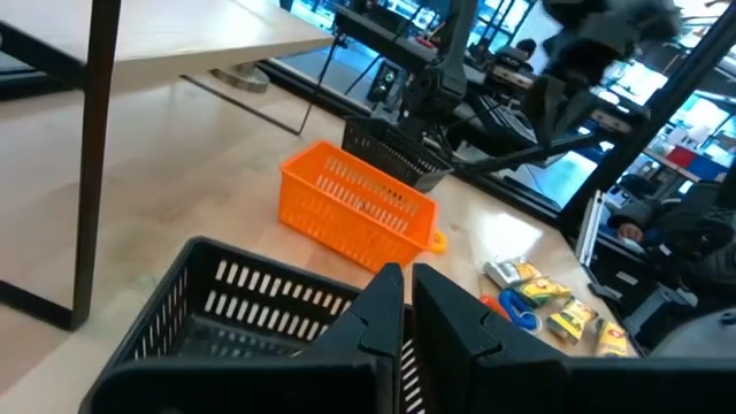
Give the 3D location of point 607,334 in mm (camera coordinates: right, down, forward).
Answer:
(275, 143, 429)

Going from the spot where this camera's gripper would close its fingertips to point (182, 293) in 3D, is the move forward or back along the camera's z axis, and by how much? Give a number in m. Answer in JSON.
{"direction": "forward", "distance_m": 0.103}

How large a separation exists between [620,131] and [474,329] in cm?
48.2

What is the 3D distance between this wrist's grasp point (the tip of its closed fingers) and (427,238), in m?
0.255

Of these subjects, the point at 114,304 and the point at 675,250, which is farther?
the point at 675,250

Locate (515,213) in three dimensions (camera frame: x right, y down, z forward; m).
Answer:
(0.284, 0.005, 0.729)

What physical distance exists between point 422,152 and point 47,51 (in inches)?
20.38

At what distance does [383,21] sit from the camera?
116.4 cm

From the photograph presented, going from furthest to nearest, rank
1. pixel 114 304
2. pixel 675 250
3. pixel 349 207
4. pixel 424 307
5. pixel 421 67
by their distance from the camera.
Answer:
pixel 421 67 → pixel 675 250 → pixel 349 207 → pixel 114 304 → pixel 424 307

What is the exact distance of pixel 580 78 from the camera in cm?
42.0

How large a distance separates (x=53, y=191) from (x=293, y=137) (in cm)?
31.5

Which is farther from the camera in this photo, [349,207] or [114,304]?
[349,207]

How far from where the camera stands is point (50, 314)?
8.04 inches

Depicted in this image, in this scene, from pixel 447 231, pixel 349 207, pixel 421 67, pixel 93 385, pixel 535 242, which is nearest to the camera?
pixel 93 385

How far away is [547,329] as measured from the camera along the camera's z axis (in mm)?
423

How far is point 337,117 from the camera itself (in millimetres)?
714

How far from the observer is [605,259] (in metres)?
0.759

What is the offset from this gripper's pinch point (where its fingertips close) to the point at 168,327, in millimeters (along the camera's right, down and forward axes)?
(-120, 44, 92)

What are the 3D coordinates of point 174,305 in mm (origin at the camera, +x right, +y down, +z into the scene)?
(-108, 52, 203)

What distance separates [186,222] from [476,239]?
1.277 ft

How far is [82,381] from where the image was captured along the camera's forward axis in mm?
187

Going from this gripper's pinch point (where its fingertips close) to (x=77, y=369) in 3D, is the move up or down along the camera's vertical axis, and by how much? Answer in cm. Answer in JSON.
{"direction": "down", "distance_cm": 6.3}

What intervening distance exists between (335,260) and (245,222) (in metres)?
0.091

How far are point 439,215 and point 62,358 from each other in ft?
1.492

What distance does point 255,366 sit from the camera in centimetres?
3.5

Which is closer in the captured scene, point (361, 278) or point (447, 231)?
point (361, 278)

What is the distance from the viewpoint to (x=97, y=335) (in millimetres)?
207
